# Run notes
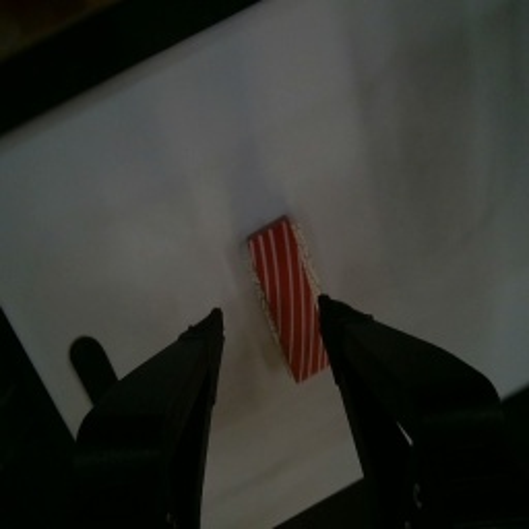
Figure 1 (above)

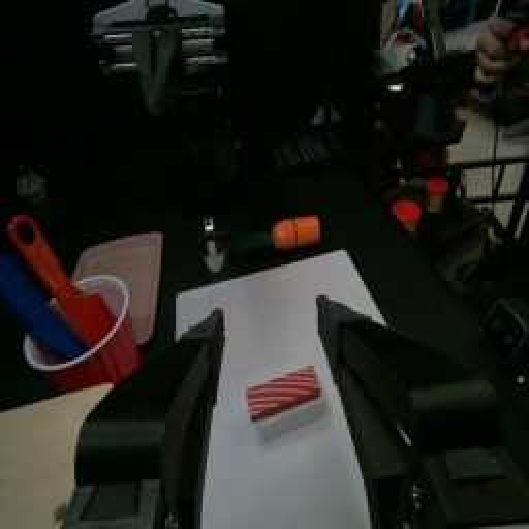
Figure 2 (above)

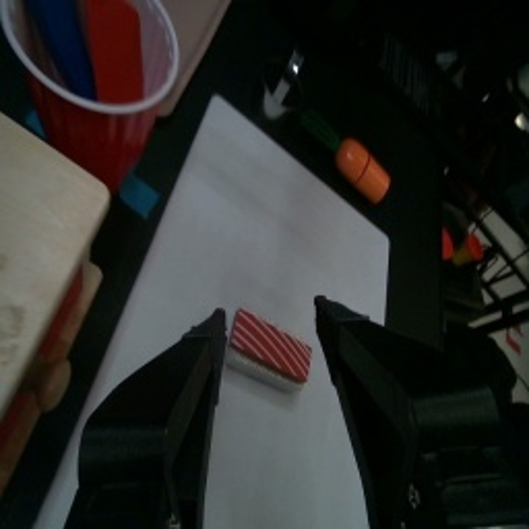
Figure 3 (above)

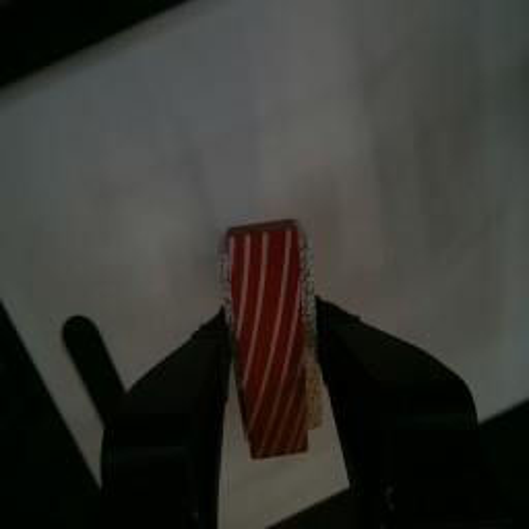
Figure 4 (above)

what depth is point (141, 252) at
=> 19.1 cm.
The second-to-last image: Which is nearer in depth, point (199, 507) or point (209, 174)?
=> Point (199, 507).
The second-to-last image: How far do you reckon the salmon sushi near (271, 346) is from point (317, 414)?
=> 8.3 cm.
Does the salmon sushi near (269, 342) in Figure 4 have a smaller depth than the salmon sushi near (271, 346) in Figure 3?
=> Yes.
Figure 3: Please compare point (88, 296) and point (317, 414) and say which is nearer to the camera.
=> Point (88, 296).
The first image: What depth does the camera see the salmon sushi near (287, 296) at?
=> 20.3 cm.
